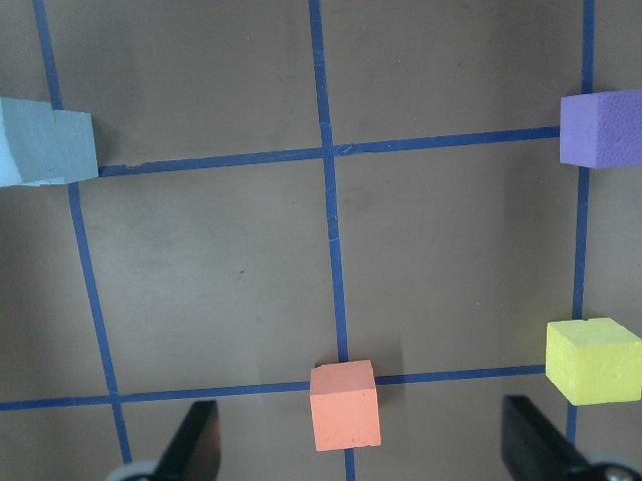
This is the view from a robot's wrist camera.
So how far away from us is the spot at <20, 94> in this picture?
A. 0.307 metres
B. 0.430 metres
B.
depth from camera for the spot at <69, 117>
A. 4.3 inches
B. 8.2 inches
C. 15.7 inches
C.
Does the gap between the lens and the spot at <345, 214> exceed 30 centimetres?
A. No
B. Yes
B.
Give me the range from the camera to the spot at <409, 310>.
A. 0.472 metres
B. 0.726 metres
A.
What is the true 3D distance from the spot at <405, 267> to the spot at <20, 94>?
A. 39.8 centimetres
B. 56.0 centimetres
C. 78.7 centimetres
A.
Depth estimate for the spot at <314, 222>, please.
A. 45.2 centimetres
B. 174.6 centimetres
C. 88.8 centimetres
A.
